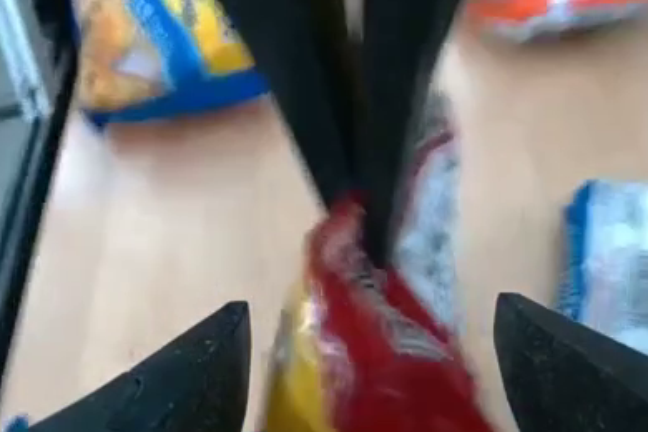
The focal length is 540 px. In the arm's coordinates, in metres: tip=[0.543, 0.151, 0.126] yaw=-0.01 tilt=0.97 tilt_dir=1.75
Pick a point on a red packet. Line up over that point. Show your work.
Red packet: pixel (361, 371)
Going straight down, the gripper lands at: (371, 327)
Error right in the image ≈ 0.000 m
Error up in the image ≈ -0.014 m
Image right, in the arm's axes = (cos(yaw), sin(yaw)) = (cos(-0.01), sin(-0.01)) = (1.000, -0.010)
Image up, in the arm's axes = (-sin(yaw), cos(yaw)) = (0.010, 1.000)
Move = error right · image right + error up · image up = 0.000 · (1.000, -0.010) + (-0.014) · (0.010, 1.000) = (0.000, -0.014) m
New position = tip + move = (0.543, 0.151) + (0.000, -0.014) = (0.543, 0.137) m
Length of the move = √(0.000² + (-0.014)²) = 0.014 m
Lined up before moving (within 0.02 m)? 0.014 < 0.02, so yes
